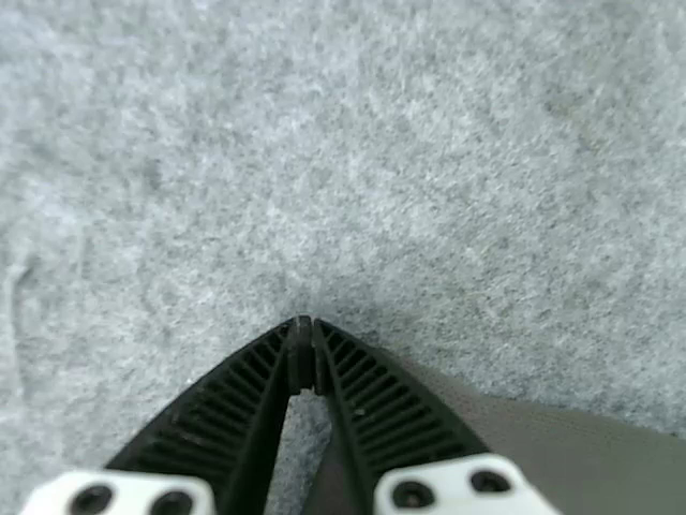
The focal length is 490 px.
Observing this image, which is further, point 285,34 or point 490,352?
point 490,352

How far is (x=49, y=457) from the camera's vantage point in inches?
4.83

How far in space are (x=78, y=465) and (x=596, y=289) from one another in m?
0.142

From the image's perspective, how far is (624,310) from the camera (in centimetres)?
13.4

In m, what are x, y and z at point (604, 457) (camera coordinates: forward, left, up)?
(0.137, -0.077, -0.058)

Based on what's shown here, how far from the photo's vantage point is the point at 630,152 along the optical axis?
0.397ft

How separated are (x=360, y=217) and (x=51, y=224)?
6.9cm

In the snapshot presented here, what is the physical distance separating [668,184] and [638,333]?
4.2 cm

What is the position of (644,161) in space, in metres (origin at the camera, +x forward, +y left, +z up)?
(0.122, -0.078, 0.022)

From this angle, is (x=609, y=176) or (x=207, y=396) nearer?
(x=207, y=396)

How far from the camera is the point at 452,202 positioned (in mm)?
117

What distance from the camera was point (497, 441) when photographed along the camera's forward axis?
5.19 inches

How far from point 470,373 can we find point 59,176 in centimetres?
11.1

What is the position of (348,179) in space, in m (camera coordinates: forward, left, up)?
(0.112, -0.004, 0.016)

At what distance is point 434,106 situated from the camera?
0.361ft

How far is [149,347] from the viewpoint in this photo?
118 millimetres

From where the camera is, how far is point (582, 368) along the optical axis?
137 mm

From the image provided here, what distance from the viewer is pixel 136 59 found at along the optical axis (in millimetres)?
99

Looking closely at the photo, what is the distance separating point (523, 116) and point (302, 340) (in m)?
0.074
